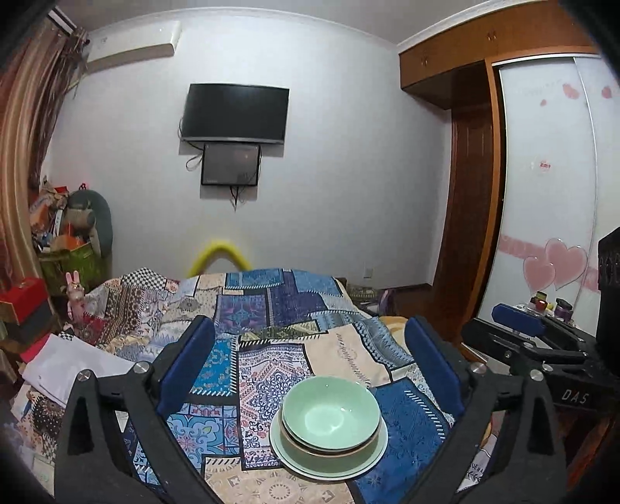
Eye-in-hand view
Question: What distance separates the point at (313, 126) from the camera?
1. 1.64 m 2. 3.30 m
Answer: 1

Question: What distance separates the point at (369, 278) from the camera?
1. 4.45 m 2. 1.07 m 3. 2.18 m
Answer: 3

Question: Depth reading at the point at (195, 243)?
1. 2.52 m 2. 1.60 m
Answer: 2

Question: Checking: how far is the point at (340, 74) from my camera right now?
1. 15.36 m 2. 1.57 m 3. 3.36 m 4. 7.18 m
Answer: 2

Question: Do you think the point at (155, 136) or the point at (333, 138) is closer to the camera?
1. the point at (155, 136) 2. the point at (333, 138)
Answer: 1

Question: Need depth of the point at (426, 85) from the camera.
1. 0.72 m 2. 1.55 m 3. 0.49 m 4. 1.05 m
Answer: 2

